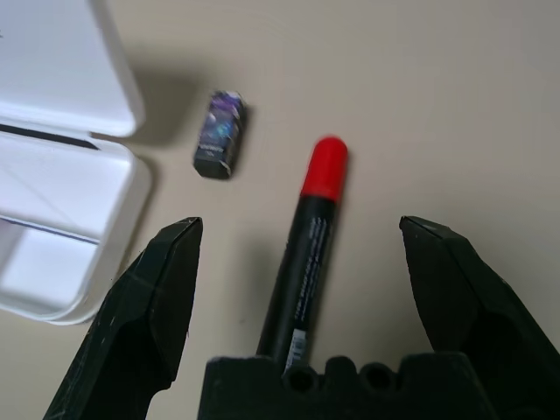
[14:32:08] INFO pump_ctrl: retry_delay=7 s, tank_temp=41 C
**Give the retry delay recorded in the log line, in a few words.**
7 seconds

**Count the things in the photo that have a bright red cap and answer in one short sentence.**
There is one thing with a bright red cap.

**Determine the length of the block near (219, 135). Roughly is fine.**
~45 millimetres

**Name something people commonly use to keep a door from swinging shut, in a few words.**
A doorstop

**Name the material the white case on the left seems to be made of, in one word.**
Plastic

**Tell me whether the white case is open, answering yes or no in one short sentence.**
Yes, the white case is open.

